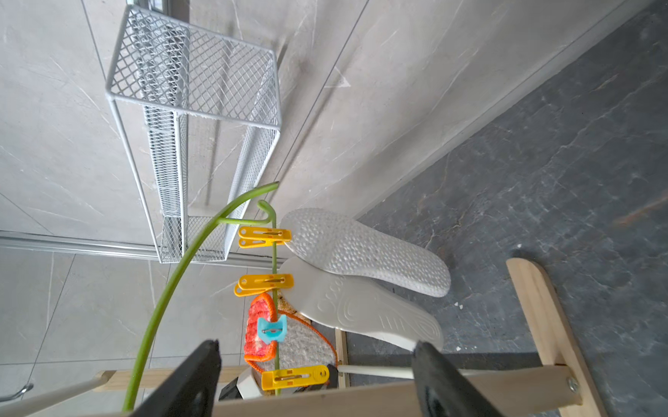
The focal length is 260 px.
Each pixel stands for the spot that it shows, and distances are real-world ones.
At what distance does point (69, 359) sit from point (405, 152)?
954mm

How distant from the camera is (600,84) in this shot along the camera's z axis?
0.268m

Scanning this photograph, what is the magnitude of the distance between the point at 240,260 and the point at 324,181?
21.91 inches

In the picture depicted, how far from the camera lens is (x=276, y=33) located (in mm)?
270

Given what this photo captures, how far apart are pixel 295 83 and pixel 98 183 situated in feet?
1.473

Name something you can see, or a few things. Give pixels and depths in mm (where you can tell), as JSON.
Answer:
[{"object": "teal clip", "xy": [271, 329], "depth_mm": 240}, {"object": "lime-green hanger", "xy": [157, 314]}]

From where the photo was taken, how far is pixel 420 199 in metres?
0.455

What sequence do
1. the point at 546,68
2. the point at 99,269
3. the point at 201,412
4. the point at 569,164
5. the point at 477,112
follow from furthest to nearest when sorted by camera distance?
the point at 99,269
the point at 477,112
the point at 546,68
the point at 569,164
the point at 201,412

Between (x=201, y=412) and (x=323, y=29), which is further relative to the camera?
(x=323, y=29)

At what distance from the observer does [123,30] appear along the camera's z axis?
0.671ft

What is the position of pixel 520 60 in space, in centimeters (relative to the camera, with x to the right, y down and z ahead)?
(21.7, -16.2, 31.2)

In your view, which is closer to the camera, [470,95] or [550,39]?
[550,39]

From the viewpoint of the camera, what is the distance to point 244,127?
38.6cm

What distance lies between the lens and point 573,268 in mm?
266

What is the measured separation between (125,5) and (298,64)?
175mm

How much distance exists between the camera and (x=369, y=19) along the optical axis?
0.265 metres

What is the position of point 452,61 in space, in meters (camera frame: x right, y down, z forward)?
(0.139, -0.163, 0.312)

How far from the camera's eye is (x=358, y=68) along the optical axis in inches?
12.32
